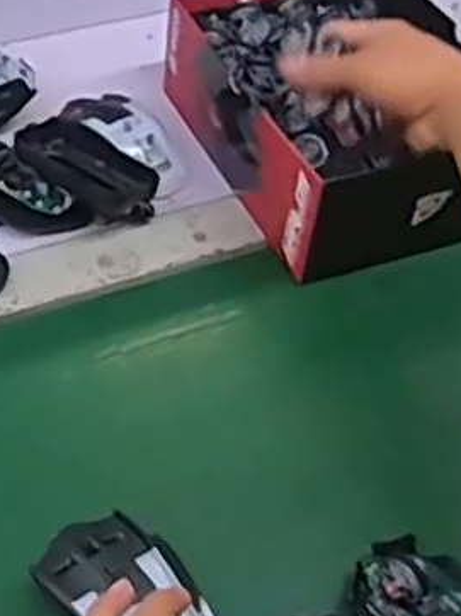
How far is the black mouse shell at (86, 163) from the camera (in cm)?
72.2
